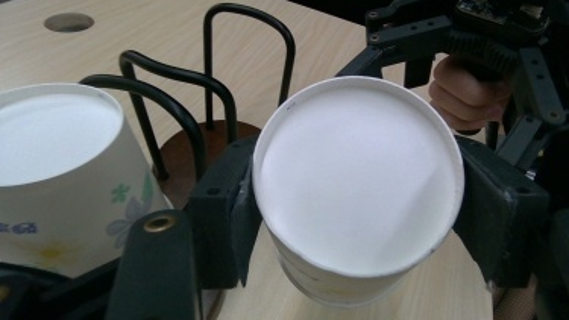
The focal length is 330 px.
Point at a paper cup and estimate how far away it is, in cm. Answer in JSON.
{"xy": [358, 176], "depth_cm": 8.3}
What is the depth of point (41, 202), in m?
0.105
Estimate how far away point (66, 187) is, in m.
0.108
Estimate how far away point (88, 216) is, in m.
0.119
